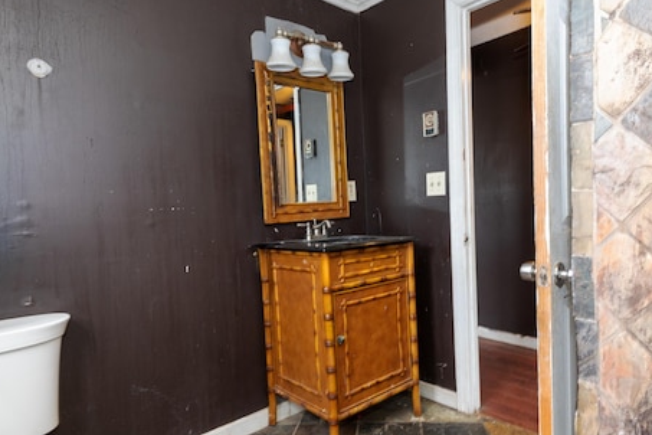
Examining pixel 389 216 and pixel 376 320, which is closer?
pixel 376 320

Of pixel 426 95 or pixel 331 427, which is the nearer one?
pixel 331 427

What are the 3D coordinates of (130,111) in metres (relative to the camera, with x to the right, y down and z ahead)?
(-0.80, -0.43, 1.71)

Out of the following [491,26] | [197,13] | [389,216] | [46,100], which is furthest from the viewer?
[491,26]

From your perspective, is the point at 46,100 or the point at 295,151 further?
the point at 295,151

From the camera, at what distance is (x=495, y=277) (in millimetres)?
3059

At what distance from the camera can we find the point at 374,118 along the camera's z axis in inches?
94.3

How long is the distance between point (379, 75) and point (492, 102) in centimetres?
118

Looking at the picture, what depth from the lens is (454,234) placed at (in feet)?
6.60

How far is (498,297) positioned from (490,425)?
1364 mm

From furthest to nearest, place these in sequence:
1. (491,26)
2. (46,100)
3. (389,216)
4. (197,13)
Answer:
(491,26)
(389,216)
(197,13)
(46,100)

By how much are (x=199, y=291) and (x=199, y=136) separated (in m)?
0.71

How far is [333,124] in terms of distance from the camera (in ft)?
7.58

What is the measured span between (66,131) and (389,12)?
5.67ft

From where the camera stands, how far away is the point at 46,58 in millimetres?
1545

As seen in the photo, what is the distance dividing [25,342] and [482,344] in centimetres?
285

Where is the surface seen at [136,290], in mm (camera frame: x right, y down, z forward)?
(-782, 305, 1709)

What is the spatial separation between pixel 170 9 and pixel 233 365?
165 cm

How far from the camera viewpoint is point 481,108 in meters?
3.07

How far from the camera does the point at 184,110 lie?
1839 millimetres

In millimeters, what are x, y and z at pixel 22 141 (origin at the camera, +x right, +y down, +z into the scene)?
(-1069, -266, 1503)

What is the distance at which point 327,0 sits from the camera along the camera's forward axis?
2.30 metres

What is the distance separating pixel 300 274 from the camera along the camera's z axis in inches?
70.4
